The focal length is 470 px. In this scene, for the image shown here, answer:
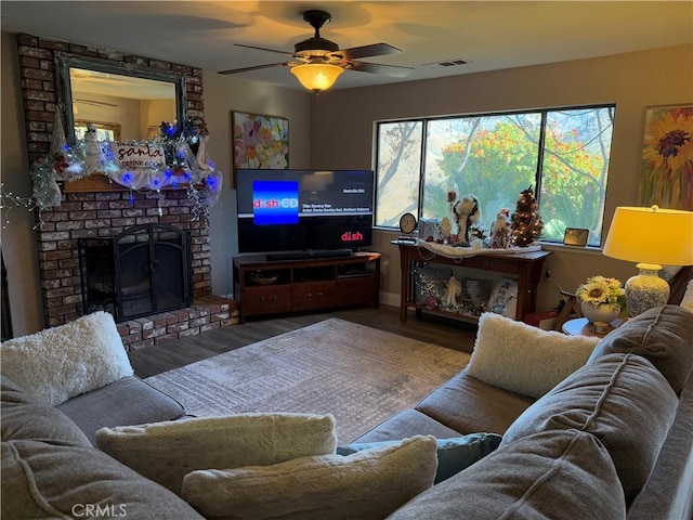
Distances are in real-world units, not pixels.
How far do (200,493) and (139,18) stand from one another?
3.09 meters

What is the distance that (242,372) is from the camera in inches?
139

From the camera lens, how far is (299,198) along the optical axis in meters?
4.93

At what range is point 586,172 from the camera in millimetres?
4105

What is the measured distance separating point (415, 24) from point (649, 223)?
1835 millimetres

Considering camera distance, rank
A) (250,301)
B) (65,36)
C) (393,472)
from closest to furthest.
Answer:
(393,472) < (65,36) < (250,301)

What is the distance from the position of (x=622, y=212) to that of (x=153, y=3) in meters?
2.87

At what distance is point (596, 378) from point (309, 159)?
5.05m

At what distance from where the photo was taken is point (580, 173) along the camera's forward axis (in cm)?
414

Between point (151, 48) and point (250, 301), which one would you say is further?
point (250, 301)

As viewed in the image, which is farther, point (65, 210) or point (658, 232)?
point (65, 210)

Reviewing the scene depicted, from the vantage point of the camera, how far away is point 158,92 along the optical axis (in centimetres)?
425

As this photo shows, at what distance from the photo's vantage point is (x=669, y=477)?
1090 mm

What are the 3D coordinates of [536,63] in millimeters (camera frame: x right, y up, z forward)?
(1644, 1700, 4078)

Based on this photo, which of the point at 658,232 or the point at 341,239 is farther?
the point at 341,239

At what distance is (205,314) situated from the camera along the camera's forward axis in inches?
174

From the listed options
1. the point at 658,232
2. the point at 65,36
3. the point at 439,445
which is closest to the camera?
the point at 439,445

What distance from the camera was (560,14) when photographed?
2.81 meters

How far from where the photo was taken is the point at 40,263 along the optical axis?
3703mm

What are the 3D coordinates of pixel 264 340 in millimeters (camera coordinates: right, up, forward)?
(-730, -720, 4207)

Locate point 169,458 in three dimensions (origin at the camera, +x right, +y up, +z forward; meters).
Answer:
(-0.40, -0.45, 1.06)

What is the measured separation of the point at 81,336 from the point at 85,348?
0.06m

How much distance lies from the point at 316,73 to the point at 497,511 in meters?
2.52
